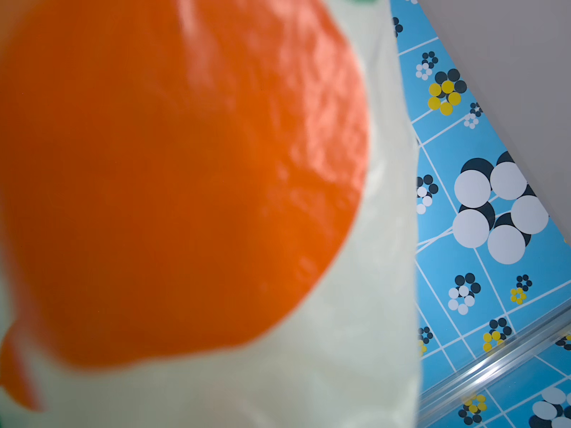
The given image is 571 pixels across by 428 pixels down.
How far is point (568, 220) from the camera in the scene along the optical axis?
530mm

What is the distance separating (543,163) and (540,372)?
1.433 ft

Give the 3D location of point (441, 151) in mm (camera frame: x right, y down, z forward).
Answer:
(400, -151, 584)

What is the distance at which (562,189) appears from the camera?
510mm

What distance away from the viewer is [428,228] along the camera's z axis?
580 mm

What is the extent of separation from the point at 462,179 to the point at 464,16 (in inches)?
14.36

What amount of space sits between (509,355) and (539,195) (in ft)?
1.228

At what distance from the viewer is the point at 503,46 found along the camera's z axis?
1.604 ft

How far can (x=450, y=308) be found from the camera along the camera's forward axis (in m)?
0.566

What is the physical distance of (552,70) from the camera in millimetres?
435

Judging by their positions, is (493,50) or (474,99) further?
(474,99)

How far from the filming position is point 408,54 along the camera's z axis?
1.968 ft

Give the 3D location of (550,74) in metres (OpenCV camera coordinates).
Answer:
(0.537, -0.267, 0.440)

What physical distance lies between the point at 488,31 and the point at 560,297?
0.621 meters

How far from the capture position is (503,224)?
566 mm

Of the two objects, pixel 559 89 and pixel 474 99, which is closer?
pixel 559 89

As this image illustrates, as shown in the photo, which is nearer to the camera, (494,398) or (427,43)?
(494,398)
